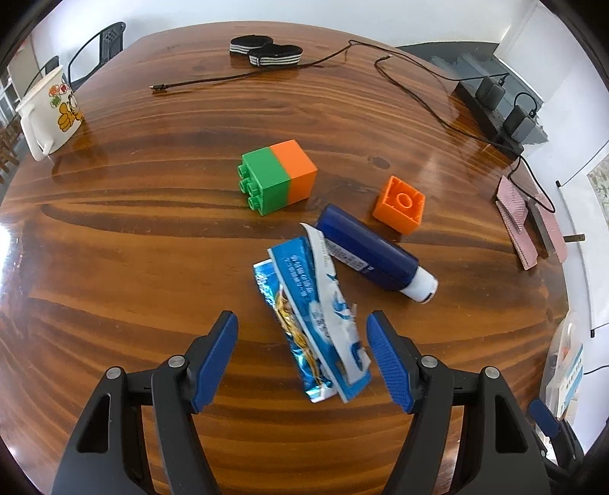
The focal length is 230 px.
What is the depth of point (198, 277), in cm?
13.4
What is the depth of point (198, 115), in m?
0.186
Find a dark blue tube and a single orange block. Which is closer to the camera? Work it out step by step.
Dark blue tube: at (372, 253), depth ≈ 13.0 cm
Single orange block: at (399, 204), depth ≈ 15.1 cm
Comparison: 13.0 < 15.1
Closer: dark blue tube
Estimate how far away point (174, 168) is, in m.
0.160
